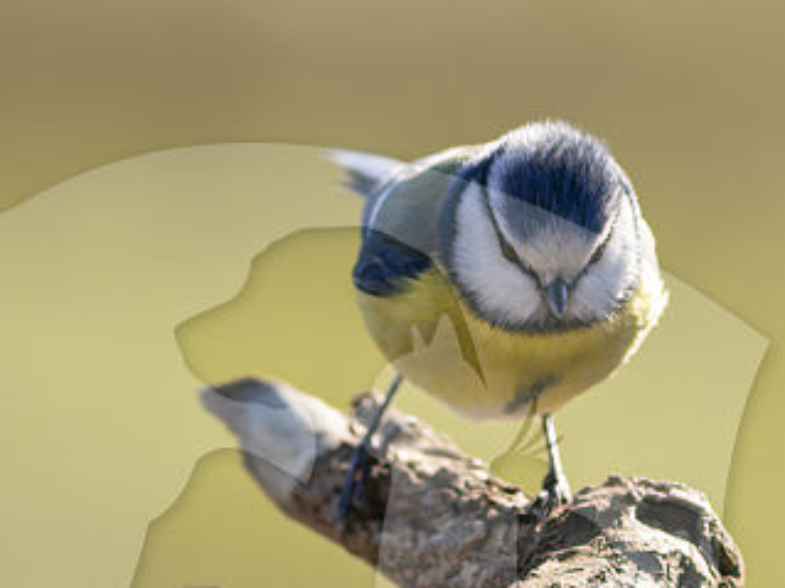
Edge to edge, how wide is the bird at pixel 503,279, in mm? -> around 58 mm
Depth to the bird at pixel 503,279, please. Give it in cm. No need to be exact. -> around 34 cm
